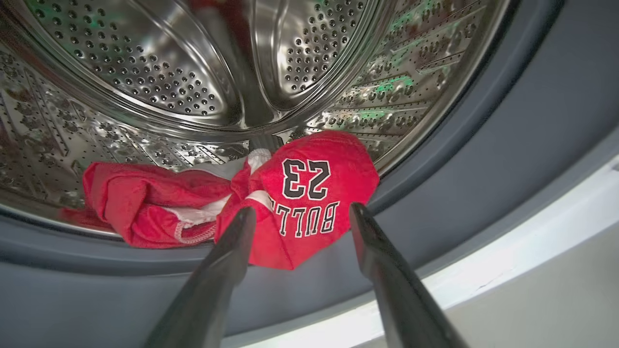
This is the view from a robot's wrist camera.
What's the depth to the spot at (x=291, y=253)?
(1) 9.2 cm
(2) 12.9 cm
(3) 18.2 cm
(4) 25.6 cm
3
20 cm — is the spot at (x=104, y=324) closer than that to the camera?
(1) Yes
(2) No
1
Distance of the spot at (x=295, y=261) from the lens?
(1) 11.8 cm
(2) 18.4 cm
2
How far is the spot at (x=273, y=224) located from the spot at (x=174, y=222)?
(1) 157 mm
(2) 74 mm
2
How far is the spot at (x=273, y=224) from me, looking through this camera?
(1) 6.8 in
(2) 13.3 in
1
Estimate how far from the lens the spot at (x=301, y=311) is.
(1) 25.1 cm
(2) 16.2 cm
2
